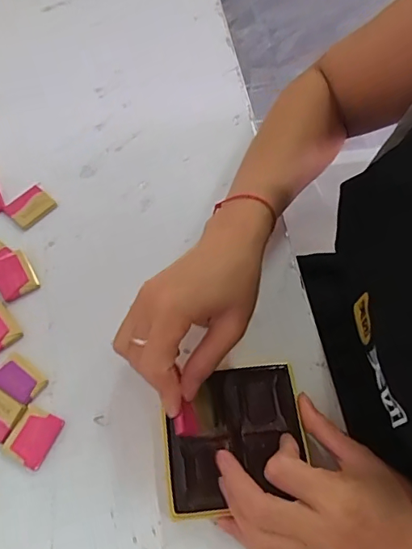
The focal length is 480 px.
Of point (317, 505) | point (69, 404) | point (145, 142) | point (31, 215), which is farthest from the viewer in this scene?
point (145, 142)

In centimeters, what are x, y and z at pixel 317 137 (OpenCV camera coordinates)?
(9.4, -11.7, 41.3)

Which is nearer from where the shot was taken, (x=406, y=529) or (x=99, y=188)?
(x=406, y=529)

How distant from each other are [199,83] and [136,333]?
0.33 meters

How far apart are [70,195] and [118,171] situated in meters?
0.05

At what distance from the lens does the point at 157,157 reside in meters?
0.48

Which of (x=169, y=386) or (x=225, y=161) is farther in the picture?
(x=225, y=161)

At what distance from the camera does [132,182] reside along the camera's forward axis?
46.8 centimetres

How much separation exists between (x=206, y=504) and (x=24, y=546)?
0.13m

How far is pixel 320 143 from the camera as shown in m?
0.41

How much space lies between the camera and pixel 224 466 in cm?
30.8

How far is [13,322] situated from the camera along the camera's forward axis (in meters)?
0.39

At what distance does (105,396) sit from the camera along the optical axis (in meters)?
0.37

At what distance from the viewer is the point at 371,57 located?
1.292 ft

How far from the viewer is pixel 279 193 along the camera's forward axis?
368mm

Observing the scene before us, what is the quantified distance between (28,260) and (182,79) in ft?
0.88

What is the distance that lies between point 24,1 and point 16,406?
1.662ft

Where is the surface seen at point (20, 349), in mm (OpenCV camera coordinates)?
(-151, 61, 384)

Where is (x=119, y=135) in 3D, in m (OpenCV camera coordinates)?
(-0.089, -0.144, 0.495)

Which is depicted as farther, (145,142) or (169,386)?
(145,142)

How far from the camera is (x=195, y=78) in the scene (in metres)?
0.53

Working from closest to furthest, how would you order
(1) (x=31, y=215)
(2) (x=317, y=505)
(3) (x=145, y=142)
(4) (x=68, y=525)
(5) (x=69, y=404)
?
1. (2) (x=317, y=505)
2. (4) (x=68, y=525)
3. (5) (x=69, y=404)
4. (1) (x=31, y=215)
5. (3) (x=145, y=142)

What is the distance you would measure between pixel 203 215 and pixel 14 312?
187mm
